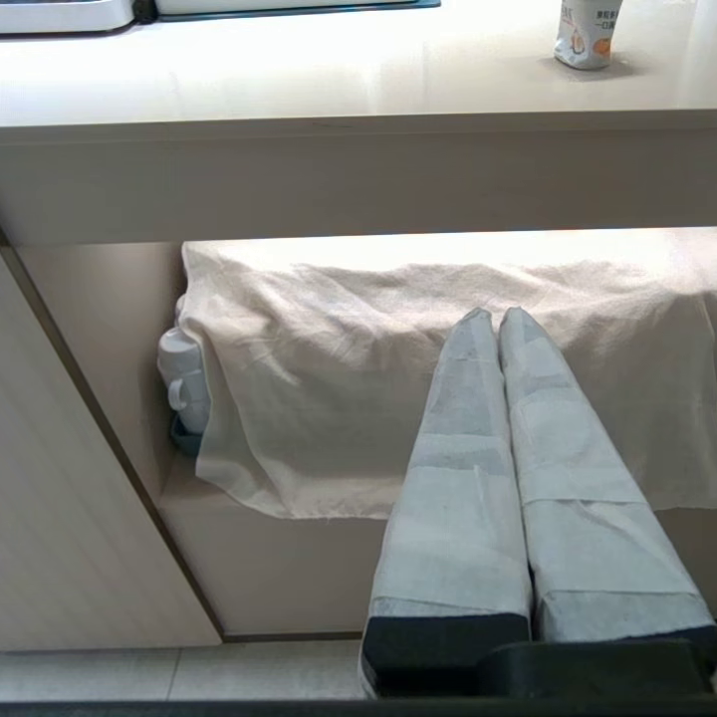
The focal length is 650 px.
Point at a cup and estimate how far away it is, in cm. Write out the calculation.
Pixel: (589, 35)
Endpoints: (557, 27), (611, 37)
Size in pixels = sqrt((611 - 557)^2 + (37 - 27)^2) = 55 px
Real size: about 4.6 cm
Depth = focal length * real size / size in pixels = 650 * 4.6 / 55 = 54.4 cm
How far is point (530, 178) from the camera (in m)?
0.527
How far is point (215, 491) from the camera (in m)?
0.856
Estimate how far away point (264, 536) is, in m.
0.886
